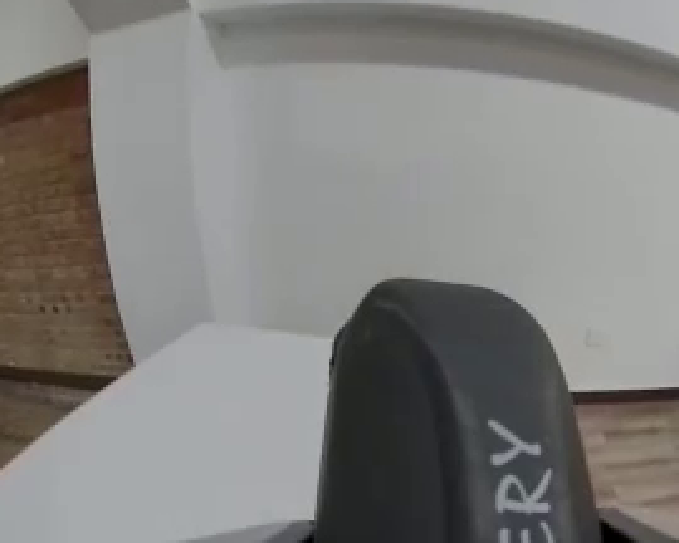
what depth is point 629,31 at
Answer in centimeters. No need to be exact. 90 centimeters, roughly.
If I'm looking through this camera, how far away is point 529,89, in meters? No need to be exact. Close to 1.14 meters.
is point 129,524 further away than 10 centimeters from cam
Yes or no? Yes.
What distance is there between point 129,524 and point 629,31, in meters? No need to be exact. Close to 1.58 meters.
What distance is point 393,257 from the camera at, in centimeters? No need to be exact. Maybe 137 centimeters.
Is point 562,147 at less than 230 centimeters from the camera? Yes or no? Yes.
